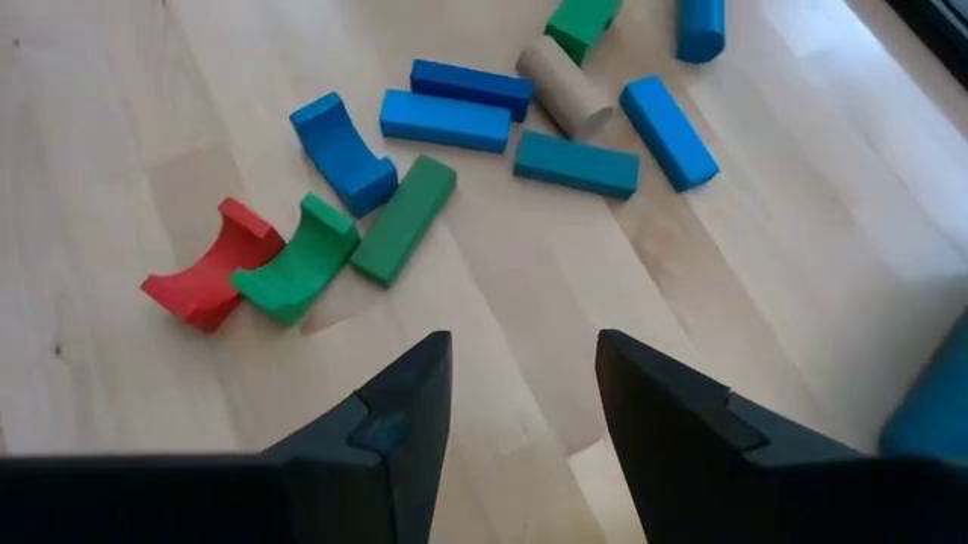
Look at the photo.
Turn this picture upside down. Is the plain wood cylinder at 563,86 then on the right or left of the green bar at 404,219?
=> left
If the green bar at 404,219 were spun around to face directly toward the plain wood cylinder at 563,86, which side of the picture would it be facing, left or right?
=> right
